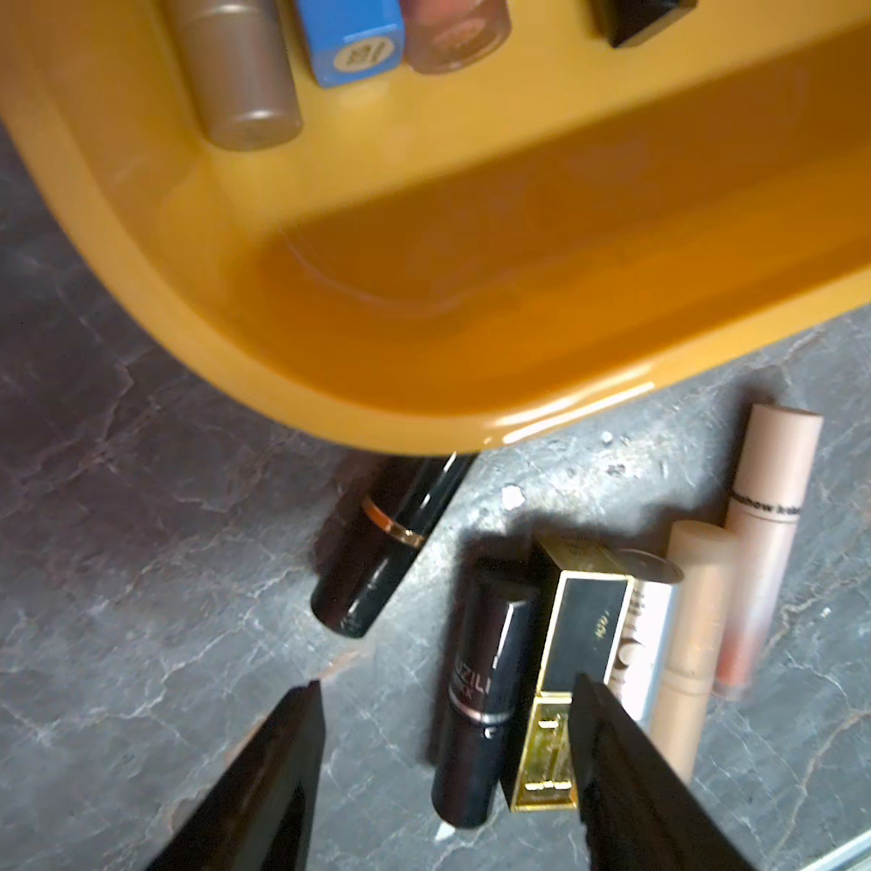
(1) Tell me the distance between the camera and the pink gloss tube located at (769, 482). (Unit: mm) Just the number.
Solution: 149
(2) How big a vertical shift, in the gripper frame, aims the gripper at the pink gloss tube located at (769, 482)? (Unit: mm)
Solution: 8 up
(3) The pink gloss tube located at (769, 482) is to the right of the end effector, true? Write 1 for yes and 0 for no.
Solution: 1
